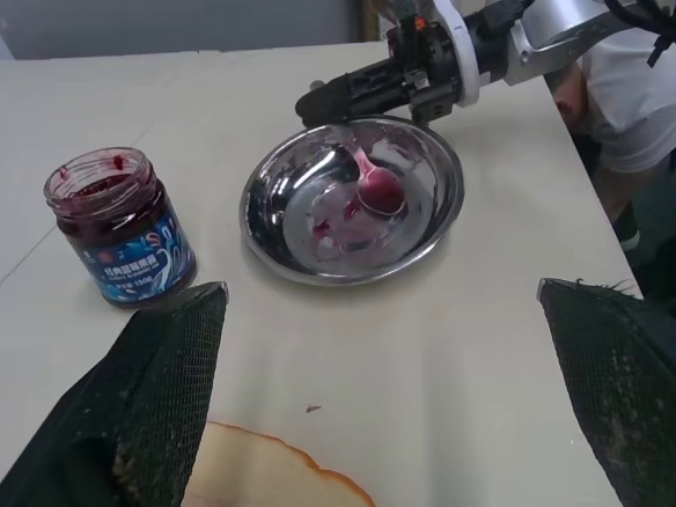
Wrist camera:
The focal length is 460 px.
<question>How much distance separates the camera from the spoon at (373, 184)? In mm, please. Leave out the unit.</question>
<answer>312</answer>
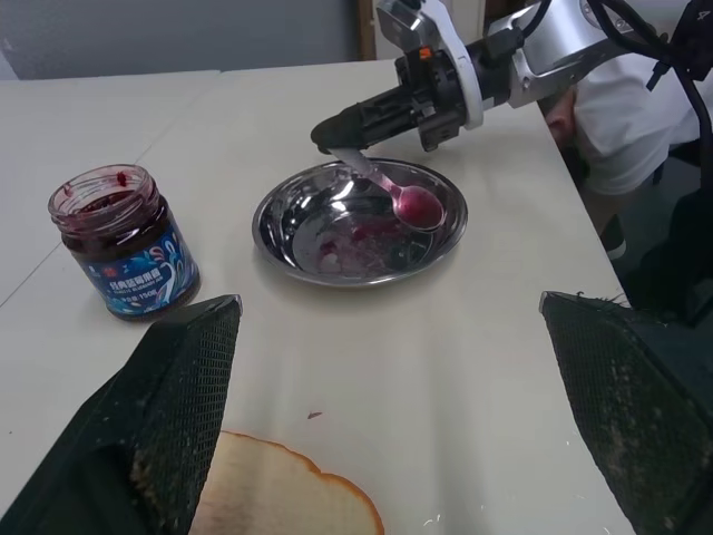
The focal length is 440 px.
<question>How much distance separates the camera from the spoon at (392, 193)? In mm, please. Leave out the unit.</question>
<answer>322</answer>
